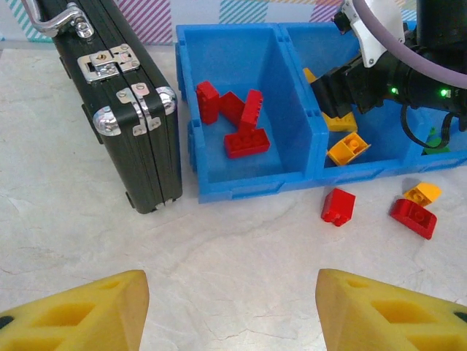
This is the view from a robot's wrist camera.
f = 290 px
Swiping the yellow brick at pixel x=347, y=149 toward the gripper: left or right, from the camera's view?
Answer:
left
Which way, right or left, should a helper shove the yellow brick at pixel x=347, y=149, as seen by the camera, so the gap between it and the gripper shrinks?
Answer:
left
